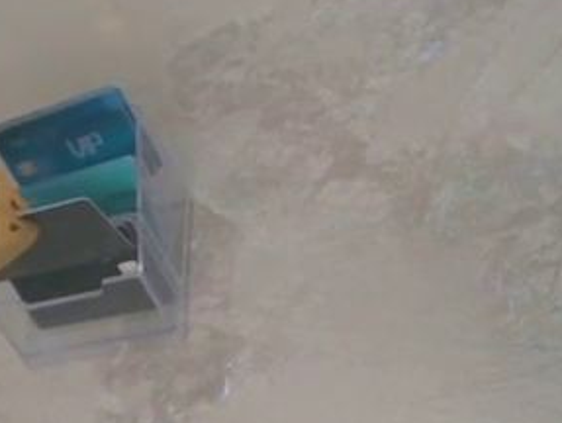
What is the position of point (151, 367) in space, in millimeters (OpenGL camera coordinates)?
(-69, -83, -403)

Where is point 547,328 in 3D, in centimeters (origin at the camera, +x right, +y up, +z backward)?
(11.0, -4.9, -34.3)

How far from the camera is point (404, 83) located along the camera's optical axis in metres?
0.445

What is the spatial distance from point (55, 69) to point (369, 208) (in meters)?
0.299

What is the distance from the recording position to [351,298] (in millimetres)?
383

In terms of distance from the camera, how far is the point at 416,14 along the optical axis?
0.469m

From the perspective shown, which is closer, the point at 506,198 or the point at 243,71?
the point at 506,198

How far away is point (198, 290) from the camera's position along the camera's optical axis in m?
0.420

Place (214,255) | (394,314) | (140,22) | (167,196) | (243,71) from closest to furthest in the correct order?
(394,314)
(214,255)
(167,196)
(243,71)
(140,22)

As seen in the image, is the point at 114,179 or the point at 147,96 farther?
the point at 147,96

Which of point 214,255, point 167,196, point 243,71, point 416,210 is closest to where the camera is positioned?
point 416,210

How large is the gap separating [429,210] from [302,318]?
0.081 meters

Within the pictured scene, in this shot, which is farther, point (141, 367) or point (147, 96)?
point (147, 96)

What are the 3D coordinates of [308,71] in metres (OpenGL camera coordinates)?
(0.015, 0.084, -0.478)

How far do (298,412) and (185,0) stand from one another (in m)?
0.330

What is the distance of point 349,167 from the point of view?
16.79 inches

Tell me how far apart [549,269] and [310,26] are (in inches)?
8.78

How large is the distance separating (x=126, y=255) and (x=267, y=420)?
106mm

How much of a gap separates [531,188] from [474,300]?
0.061 m

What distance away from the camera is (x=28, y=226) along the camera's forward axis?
0.342 metres

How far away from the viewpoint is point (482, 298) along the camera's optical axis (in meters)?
0.360

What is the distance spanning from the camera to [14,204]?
0.343 metres

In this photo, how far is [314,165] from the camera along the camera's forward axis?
1.433 feet
